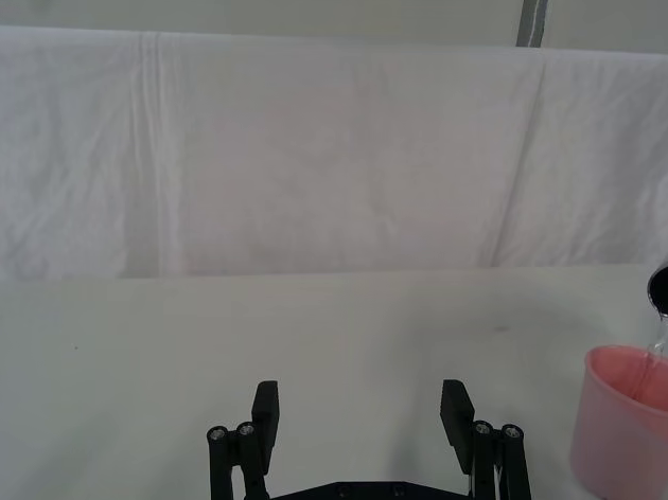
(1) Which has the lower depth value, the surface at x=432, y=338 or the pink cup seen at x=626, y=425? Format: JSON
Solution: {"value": "pink cup seen at x=626, y=425"}
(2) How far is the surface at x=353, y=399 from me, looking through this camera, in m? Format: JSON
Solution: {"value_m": 0.362}
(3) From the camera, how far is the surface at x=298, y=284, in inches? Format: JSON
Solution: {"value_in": 21.7}
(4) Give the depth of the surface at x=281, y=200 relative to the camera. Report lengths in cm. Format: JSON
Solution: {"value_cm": 58.0}
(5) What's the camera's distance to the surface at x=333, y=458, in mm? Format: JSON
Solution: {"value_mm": 308}
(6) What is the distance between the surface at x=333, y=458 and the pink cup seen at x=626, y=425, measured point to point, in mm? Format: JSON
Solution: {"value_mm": 192}
